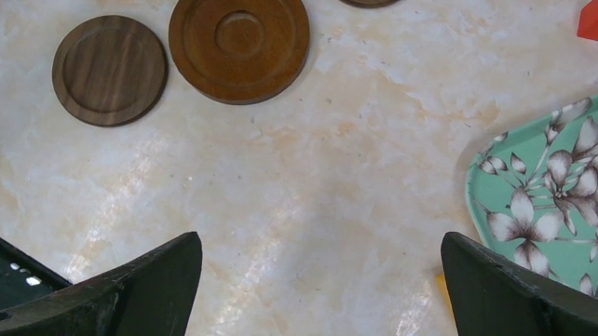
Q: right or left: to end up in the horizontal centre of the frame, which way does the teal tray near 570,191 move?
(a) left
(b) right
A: a
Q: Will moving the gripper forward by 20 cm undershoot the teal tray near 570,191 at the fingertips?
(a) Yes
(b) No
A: b
